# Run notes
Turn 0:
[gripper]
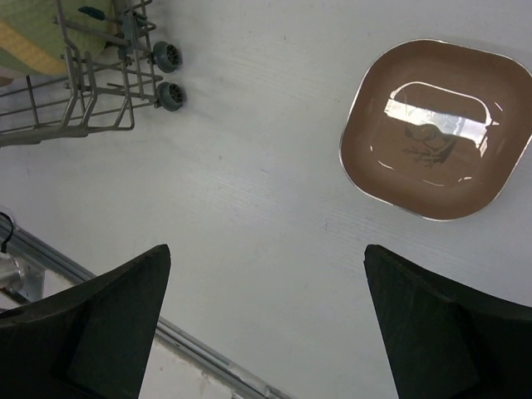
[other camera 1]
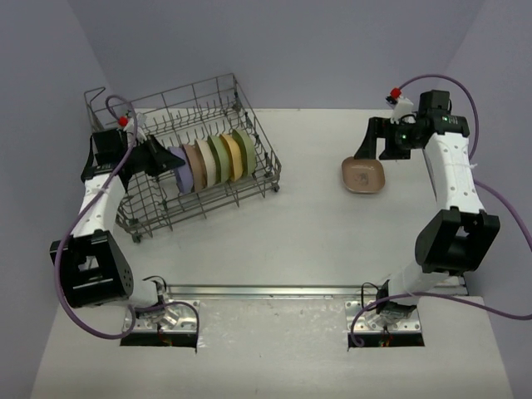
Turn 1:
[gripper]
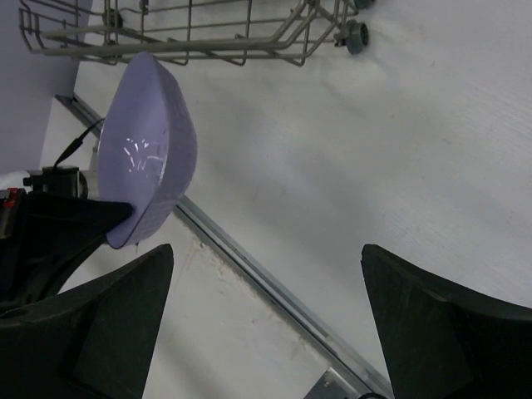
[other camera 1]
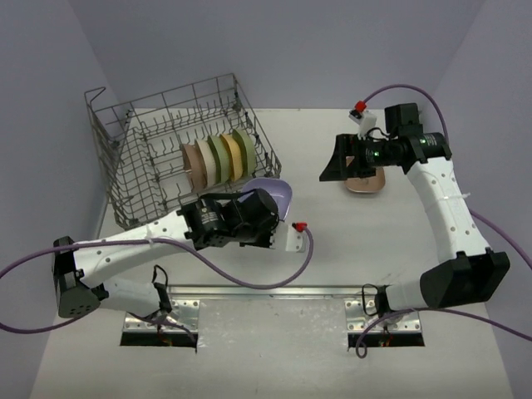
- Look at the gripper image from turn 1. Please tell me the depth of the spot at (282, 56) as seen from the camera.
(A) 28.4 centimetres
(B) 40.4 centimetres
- (B)
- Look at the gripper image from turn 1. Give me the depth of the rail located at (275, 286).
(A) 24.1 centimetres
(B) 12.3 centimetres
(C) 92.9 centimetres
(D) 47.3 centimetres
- (D)
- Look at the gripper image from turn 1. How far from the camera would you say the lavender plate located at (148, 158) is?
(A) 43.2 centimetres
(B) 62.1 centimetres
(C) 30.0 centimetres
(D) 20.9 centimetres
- (C)
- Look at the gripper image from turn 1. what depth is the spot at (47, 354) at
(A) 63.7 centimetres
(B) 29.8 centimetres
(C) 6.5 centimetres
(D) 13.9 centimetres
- (C)
